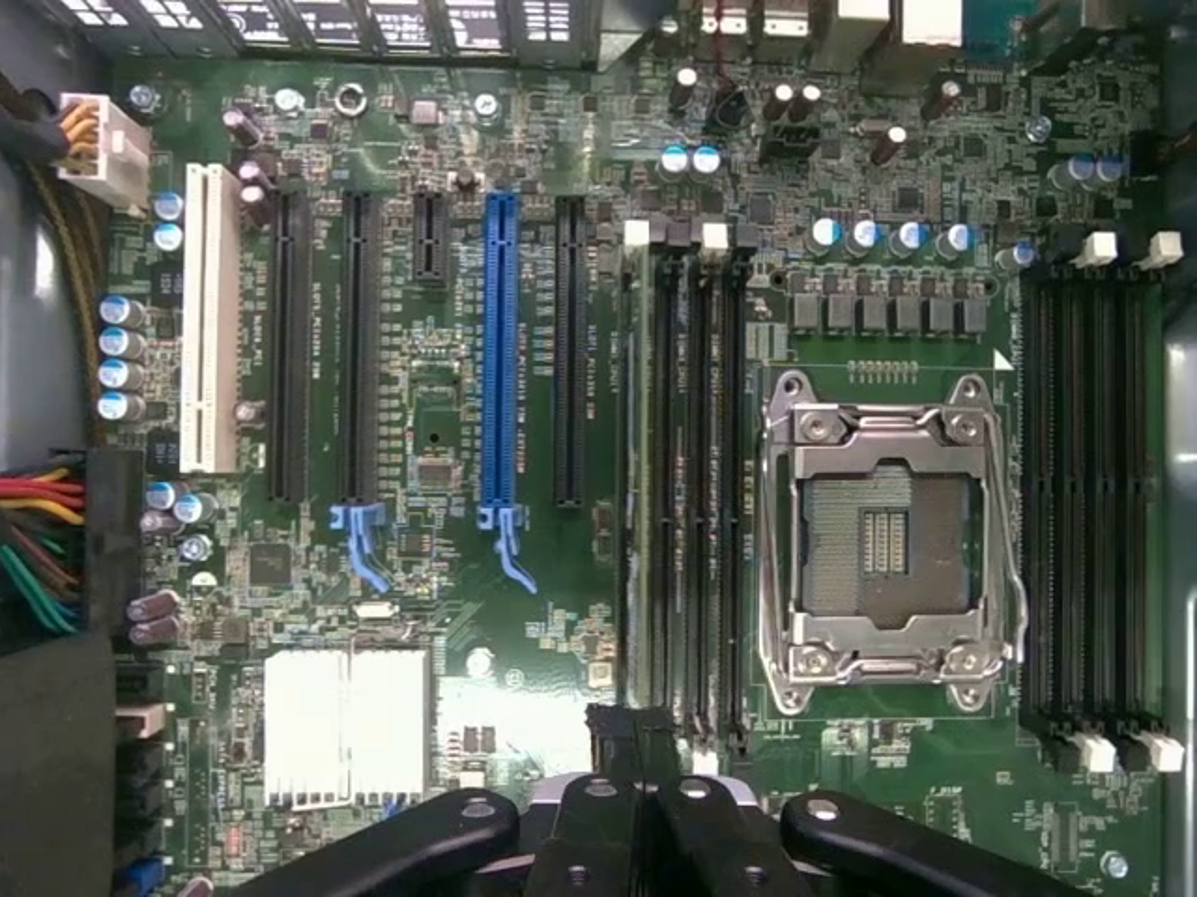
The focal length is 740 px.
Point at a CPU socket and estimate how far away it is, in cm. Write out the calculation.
Position in the image: (887, 570)
Opposite edges: (887, 406), (893, 681)
Apparent span = √((893 − 887)² + (681 − 406)²) = 275 px
True span ≈ 8.2 cm
Depth = focal length × true span / apparent span = 740 × 8.2 / 275 = 22.1 cm
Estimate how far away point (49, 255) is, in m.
0.20
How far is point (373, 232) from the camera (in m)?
0.21
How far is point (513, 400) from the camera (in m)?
0.22
